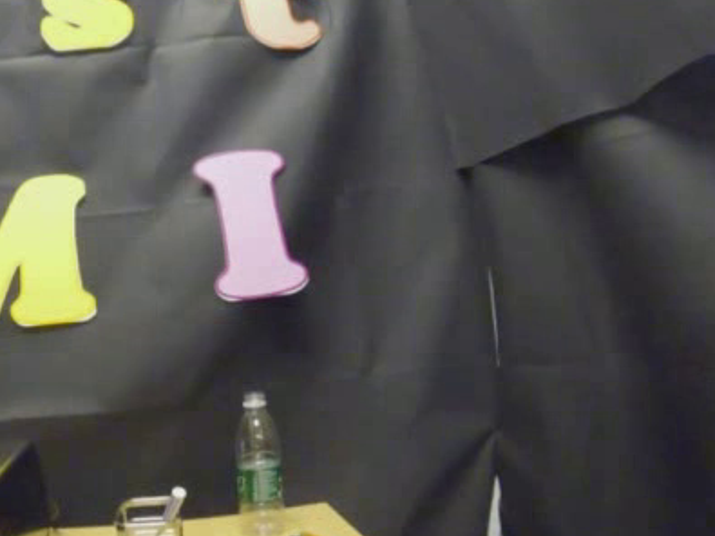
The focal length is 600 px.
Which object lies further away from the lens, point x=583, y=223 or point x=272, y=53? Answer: Point x=272, y=53.
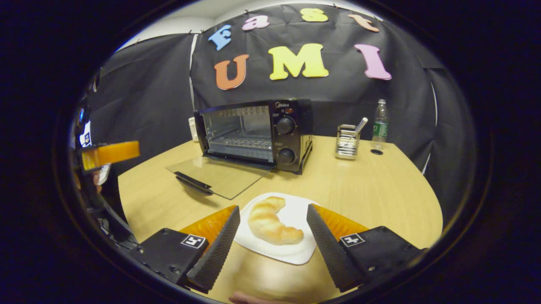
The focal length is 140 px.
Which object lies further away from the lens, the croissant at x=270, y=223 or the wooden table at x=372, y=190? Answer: The wooden table.
